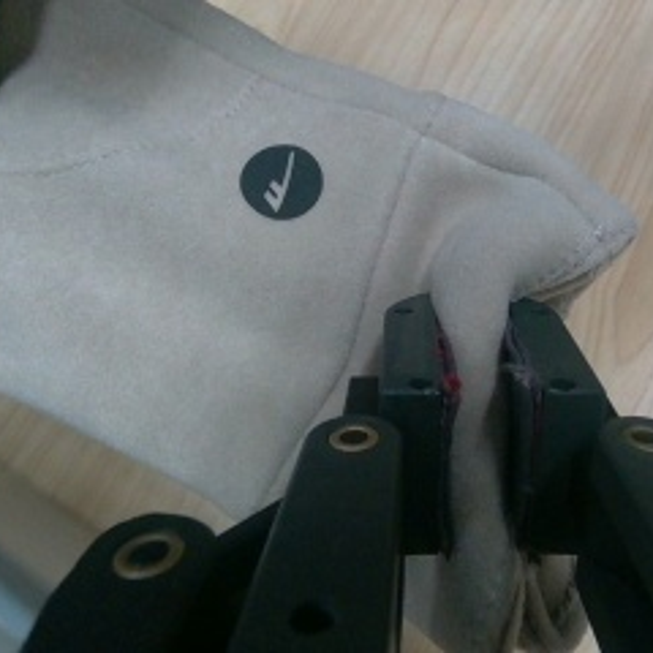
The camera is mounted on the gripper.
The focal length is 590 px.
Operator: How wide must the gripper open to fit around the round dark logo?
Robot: 2.1 cm
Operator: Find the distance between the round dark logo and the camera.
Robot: 15.9 cm
